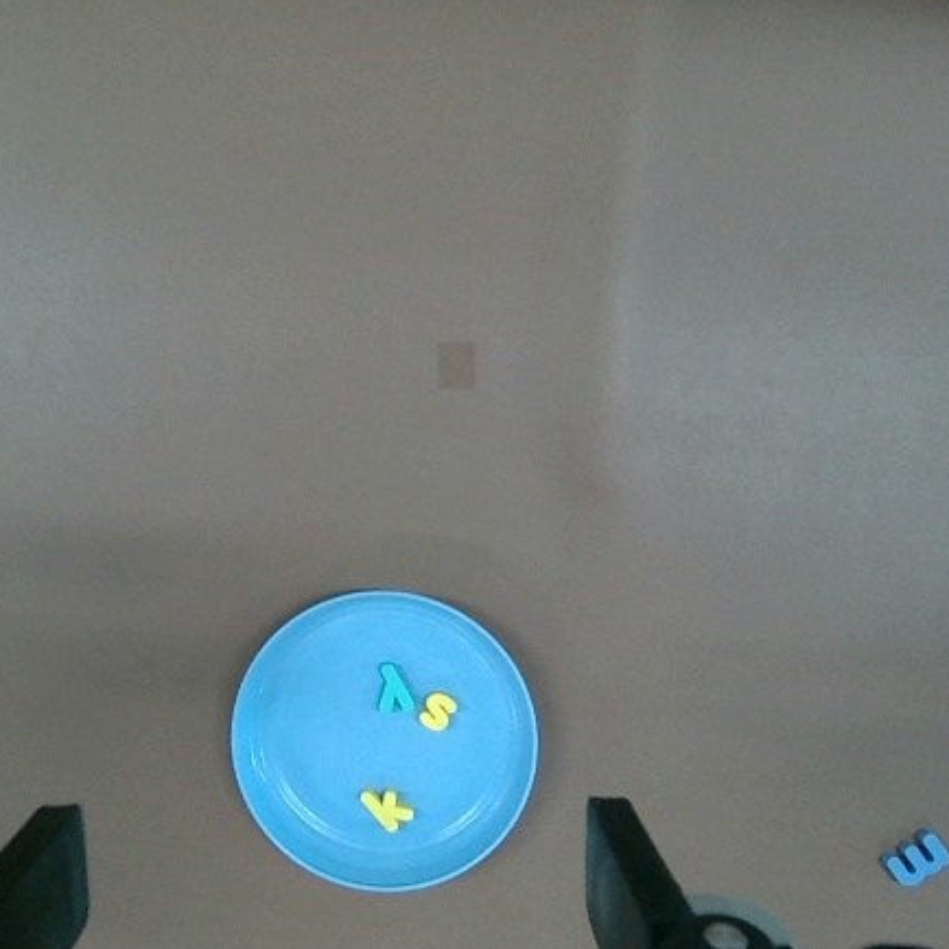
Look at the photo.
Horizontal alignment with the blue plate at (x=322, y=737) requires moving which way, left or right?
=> Left.
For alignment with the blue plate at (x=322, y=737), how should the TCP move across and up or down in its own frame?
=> Left by 38 mm, down by 133 mm.
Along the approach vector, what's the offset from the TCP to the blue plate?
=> Around 389 mm.
